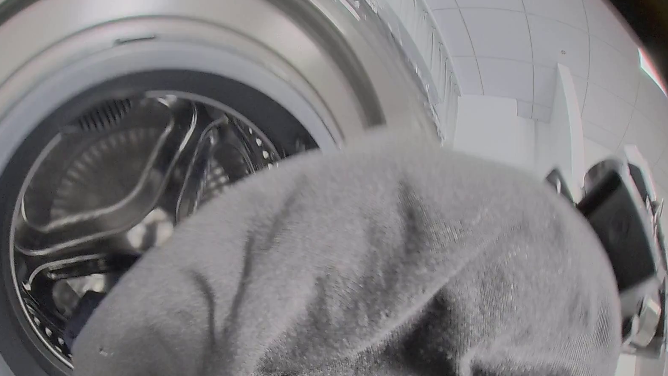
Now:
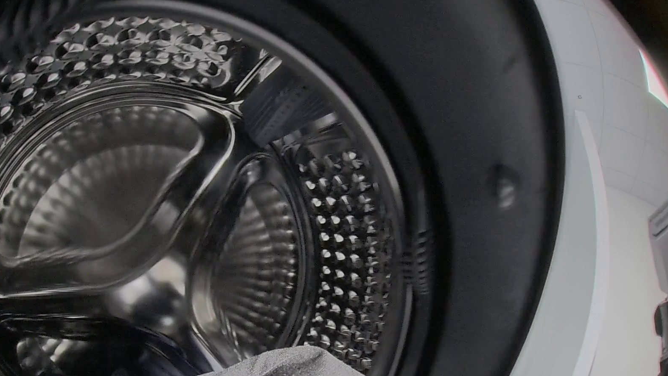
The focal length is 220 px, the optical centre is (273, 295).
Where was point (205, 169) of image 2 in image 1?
[179, 140]
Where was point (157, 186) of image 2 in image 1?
[145, 157]
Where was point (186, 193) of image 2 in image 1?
[167, 159]
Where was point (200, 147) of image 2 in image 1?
[173, 124]
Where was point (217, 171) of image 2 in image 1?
[187, 140]
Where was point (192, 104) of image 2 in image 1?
[162, 92]
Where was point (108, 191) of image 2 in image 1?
[111, 166]
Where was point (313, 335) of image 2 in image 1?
hidden
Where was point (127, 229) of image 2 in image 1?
[129, 191]
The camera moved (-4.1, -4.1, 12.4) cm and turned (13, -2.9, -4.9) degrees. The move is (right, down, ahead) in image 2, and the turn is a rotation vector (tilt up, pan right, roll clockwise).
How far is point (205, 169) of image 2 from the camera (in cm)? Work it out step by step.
In image 1: (179, 140)
Lens distortion: too large to triangulate
Estimated depth ≈ 24.5 cm
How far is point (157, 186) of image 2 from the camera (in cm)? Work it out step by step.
In image 1: (145, 157)
Lens distortion: too large to triangulate
Estimated depth ≈ 21.9 cm
